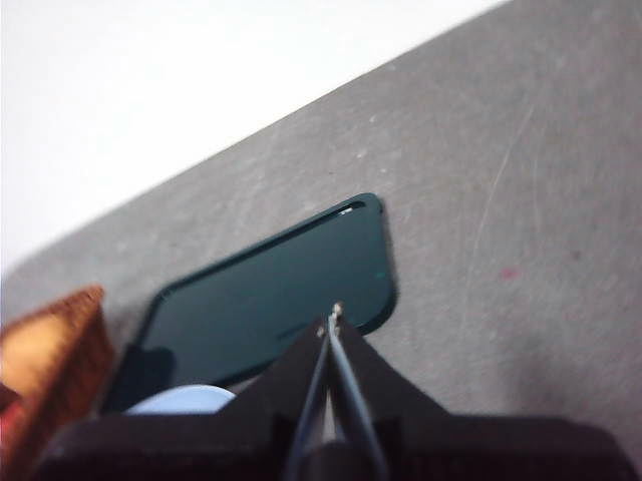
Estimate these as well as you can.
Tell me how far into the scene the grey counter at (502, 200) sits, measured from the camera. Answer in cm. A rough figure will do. Approximately 32 cm.
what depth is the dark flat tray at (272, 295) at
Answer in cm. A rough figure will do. Approximately 37 cm.
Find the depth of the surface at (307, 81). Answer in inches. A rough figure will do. Approximately 29 in.
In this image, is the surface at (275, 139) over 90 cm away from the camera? Nope.
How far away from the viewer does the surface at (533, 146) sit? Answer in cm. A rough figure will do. Approximately 35 cm.
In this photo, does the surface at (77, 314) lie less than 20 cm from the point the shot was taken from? Nope.
